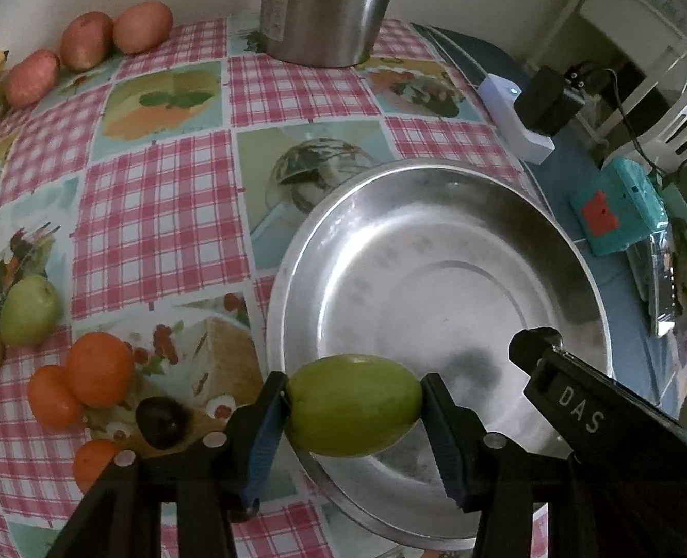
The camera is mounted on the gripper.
Q: Is the oval green fruit located at (355, 405) farther from the camera than pixel (499, 65)?
A: No.
Q: How far off is pixel (274, 426) from whoever took this picture? A rough figure will do. Tell me briefly.
A: Pixel (274, 426) is at a depth of 4 in.
Q: Between pixel (511, 119) and pixel (385, 498), what's closest to the camera? Tell me briefly.
A: Of pixel (511, 119) and pixel (385, 498), the shallower in depth is pixel (385, 498).
Q: Pixel (442, 393) nearer to the lens than pixel (483, 351)?
A: Yes.
